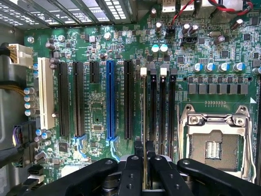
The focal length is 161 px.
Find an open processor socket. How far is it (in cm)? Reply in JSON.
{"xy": [214, 143], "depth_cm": 17.7}
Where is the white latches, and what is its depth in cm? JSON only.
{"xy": [143, 72], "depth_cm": 16.5}
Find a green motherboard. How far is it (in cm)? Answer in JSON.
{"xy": [98, 118], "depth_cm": 19.8}
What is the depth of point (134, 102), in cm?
18.9
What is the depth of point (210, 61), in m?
0.173
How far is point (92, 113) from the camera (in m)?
0.199
